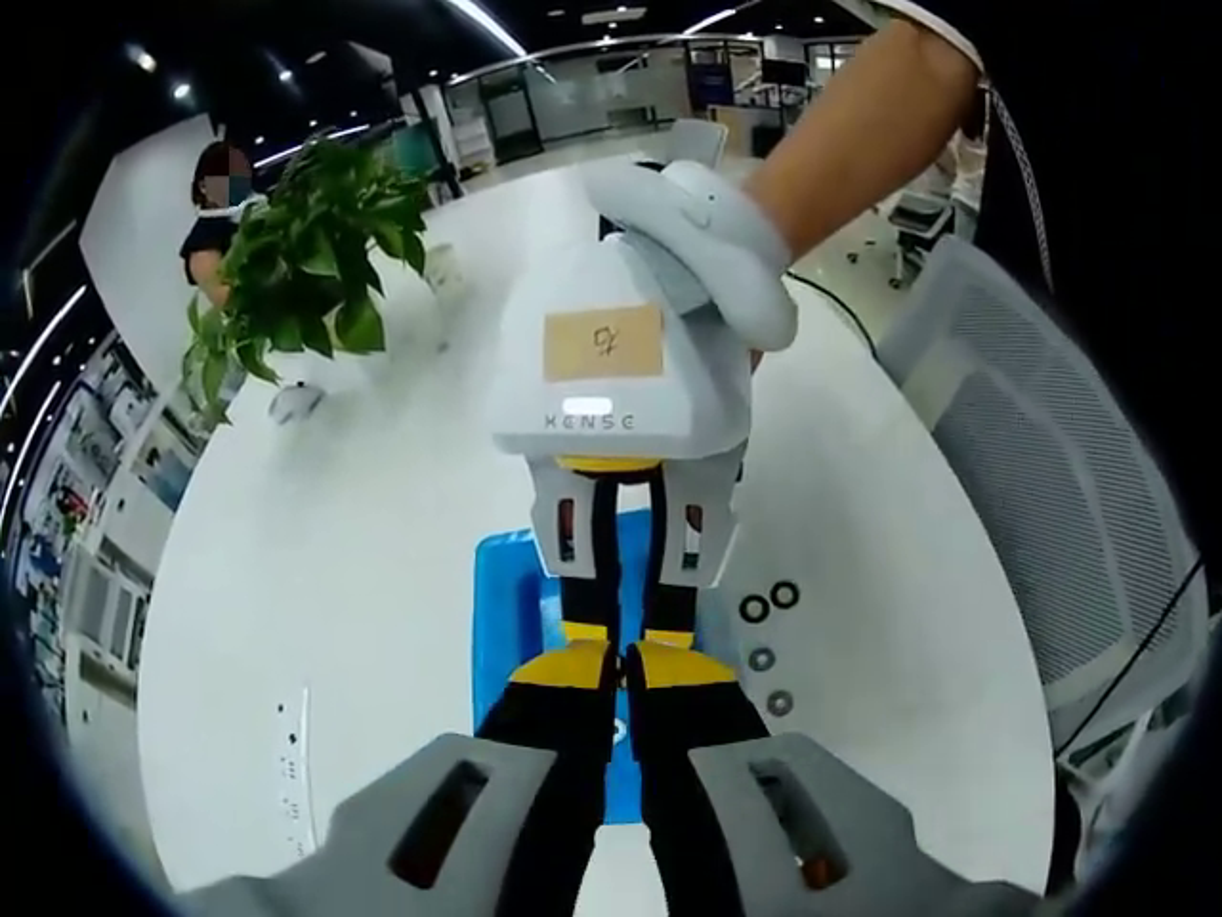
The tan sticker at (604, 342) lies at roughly 0.08 metres from the camera.
